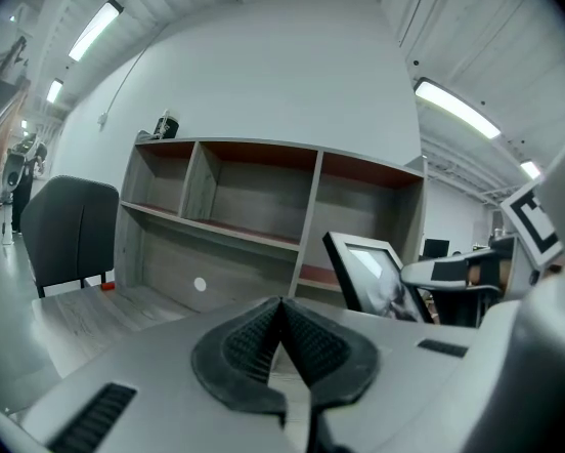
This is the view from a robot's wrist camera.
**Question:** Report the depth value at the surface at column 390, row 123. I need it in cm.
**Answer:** 39.6 centimetres.

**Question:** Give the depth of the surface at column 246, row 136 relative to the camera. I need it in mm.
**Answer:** I'd say 450 millimetres.

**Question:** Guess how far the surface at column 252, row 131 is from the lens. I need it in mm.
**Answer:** It's roughly 447 millimetres from the lens.

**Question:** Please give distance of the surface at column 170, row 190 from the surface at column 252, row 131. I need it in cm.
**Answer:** 36.9 centimetres or so.

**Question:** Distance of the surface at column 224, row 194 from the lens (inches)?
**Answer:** Roughly 18.4 inches from the viewpoint.

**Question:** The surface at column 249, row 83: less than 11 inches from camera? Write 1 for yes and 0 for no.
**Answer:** 0

